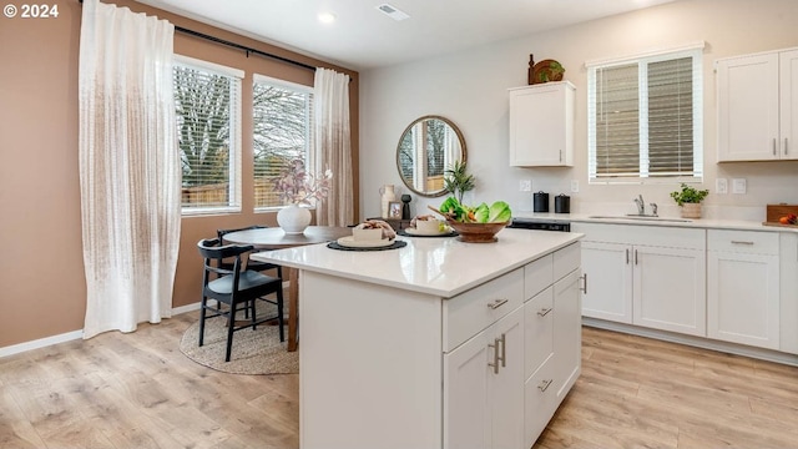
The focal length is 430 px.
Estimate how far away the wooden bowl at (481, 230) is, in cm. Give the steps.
Opposite edges: (447, 221), (507, 224)
Actual span ≈ 27.5 cm
Apparent span = sqrt((507 - 447)^2 + (224 - 221)^2) = 60 px
Depth = focal length * actual span / apparent span = 430 * 27.5 / 60 = 197.1 cm
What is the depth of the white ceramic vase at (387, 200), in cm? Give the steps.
Opposite edges: (387, 184), (388, 217)
Actual span ≈ 38.6 cm
Apparent span = sqrt((388 - 387)^2 + (217 - 184)^2) = 33 px
Depth = focal length * actual span / apparent span = 430 * 38.6 / 33 = 503.0 cm
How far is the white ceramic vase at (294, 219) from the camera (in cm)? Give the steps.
Opposite edges: (276, 219), (311, 219)
Actual span ≈ 27.2 cm
Apparent span = 311 - 276 = 35 px
Depth = focal length * actual span / apparent span = 430 * 27.2 / 35 = 334.2 cm
